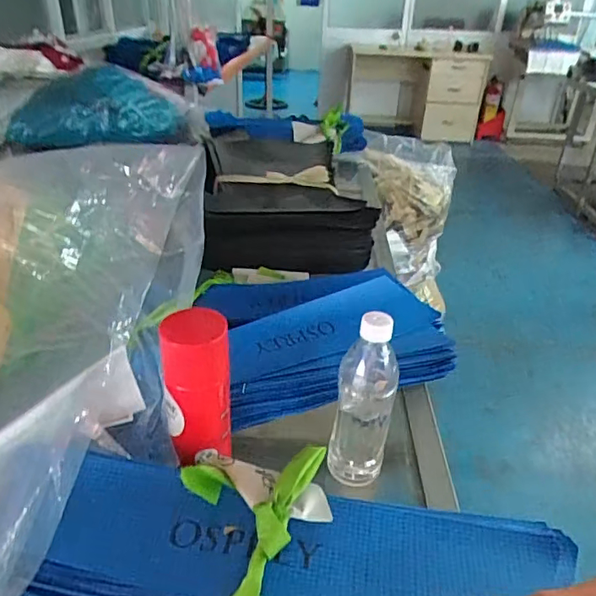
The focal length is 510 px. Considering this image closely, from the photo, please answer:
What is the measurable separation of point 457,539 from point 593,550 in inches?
41.57

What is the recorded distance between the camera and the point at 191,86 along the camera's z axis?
2.003 meters

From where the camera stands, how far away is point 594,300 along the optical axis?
6.496 ft

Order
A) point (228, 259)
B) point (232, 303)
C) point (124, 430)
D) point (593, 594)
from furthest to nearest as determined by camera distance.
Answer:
1. point (228, 259)
2. point (232, 303)
3. point (124, 430)
4. point (593, 594)

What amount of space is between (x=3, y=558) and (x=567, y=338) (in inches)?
72.83

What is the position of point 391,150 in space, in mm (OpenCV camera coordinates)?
(290, -458, 1589)

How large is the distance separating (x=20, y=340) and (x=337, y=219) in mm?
515

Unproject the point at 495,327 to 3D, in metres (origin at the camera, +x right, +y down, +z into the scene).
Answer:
(0.698, 0.106, 1.808)

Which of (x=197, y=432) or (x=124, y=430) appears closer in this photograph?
(x=197, y=432)

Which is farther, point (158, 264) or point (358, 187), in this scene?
point (358, 187)

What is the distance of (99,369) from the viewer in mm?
510

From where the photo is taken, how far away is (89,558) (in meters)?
0.401

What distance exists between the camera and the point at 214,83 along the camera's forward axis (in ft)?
6.639

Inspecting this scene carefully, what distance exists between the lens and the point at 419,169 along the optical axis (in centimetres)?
150.6

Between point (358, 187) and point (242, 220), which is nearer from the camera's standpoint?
point (242, 220)

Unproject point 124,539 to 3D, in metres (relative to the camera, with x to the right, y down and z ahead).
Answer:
(-0.142, 0.197, 0.417)

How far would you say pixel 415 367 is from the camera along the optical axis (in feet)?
2.252

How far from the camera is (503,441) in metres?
1.442

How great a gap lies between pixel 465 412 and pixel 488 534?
110.7cm

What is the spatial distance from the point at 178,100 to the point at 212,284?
1.070 meters

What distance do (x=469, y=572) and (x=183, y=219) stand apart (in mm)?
465

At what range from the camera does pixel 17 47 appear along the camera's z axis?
2.127 meters

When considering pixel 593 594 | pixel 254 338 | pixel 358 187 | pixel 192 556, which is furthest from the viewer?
pixel 358 187
